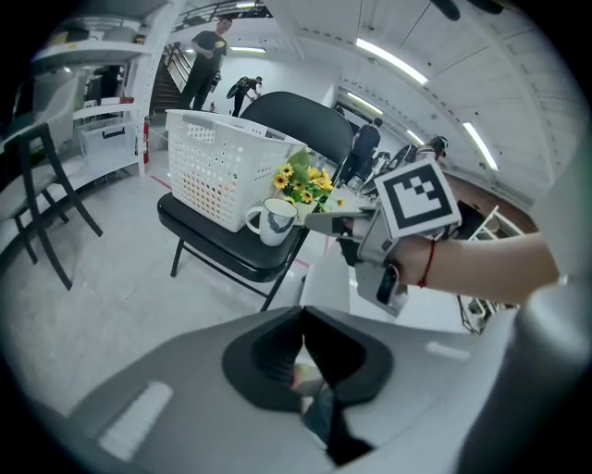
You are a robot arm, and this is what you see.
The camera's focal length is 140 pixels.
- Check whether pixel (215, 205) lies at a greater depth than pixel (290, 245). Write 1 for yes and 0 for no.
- 0
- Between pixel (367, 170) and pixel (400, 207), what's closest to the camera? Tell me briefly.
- The closer one is pixel (400, 207).
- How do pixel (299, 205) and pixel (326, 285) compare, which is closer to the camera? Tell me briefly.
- Pixel (299, 205) is in front.
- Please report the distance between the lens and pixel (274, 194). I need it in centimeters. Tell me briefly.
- Roughly 42.3 cm.
